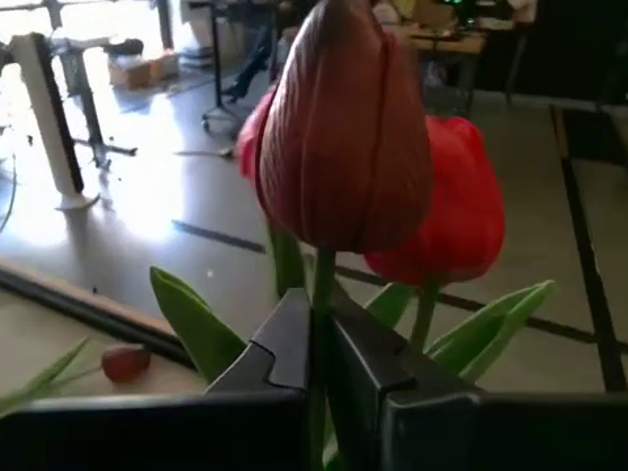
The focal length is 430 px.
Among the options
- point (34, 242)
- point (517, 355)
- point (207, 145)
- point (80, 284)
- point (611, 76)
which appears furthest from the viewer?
point (611, 76)

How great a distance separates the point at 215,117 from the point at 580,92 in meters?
3.820

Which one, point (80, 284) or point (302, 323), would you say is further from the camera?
point (80, 284)

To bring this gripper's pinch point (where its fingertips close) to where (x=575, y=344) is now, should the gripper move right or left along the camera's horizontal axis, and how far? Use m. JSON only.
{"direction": "right", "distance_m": 1.013}

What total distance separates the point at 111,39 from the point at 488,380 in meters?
2.883

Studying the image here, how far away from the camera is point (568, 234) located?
8.005 feet

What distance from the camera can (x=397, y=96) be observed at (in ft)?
0.275

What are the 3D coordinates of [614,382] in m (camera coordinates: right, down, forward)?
(1.058, 0.521, 1.562)

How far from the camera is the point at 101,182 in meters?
2.668

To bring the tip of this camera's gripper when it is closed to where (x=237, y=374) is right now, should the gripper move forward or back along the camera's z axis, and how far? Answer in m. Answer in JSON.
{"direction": "back", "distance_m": 0.046}

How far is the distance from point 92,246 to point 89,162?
1103mm

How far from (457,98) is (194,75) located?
3.409 metres

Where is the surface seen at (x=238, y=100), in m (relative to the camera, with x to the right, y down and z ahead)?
(-0.705, -1.260, 3.888)

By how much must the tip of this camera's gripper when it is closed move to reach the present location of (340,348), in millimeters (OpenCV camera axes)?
(2, 3, -29)

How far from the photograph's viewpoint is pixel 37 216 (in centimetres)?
227.0

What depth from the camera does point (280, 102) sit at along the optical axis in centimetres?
8.6

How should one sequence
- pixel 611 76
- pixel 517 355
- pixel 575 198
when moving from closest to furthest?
pixel 517 355, pixel 575 198, pixel 611 76

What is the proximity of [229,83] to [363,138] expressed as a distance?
4.154m

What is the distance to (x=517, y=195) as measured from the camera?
283.1 cm

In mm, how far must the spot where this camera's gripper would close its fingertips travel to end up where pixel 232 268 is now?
1909

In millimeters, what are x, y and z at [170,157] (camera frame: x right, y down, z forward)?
(-1058, -574, 3044)

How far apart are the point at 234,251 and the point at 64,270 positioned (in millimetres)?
799

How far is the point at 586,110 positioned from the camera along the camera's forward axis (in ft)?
15.014

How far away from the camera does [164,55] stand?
484.5 cm

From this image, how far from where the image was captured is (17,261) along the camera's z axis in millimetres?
1916

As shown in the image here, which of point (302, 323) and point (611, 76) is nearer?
point (302, 323)

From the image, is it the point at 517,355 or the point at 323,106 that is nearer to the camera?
the point at 323,106
